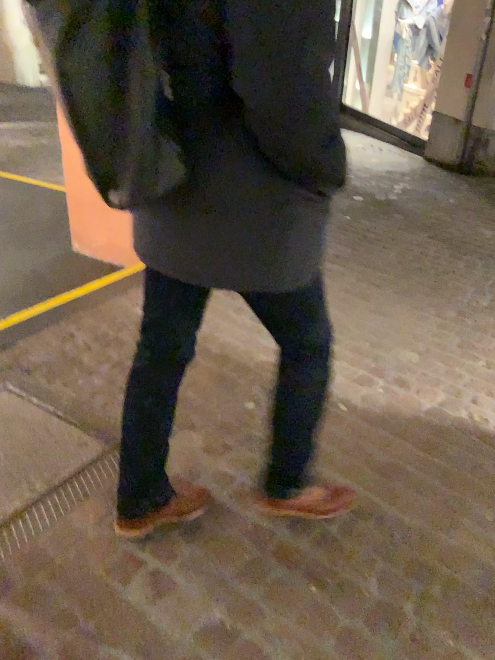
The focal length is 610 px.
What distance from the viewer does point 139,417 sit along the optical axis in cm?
151

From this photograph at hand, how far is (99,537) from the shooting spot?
1.63 metres

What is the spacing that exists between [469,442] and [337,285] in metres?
1.37

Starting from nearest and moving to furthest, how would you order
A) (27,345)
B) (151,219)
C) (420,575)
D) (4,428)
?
(151,219) < (420,575) < (4,428) < (27,345)

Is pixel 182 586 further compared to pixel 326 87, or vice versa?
pixel 182 586

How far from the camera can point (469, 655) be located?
142 centimetres

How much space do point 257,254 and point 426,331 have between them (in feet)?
6.40

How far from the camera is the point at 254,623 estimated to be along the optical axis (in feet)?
4.70

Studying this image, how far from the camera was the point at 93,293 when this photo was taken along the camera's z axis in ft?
9.54

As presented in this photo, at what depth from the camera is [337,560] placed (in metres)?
1.63

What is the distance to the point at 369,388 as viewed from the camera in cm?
241

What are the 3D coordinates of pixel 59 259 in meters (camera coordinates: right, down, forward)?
(-1.12, -0.42, 3.60)

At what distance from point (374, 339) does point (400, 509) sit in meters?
1.09

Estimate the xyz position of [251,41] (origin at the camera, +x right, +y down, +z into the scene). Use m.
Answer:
(0.01, -0.41, 0.87)

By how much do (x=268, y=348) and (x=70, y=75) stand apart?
1463 mm

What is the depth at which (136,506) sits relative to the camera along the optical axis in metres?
1.60

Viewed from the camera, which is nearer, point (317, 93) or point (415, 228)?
point (317, 93)

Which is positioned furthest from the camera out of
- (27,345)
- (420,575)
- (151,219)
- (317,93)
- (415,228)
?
(415,228)

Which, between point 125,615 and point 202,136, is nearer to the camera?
point 202,136

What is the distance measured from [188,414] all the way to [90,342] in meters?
0.63

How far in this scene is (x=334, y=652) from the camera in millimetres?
1387

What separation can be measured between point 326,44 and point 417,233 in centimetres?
358

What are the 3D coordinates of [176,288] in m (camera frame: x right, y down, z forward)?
(-0.16, -0.09, 1.38)
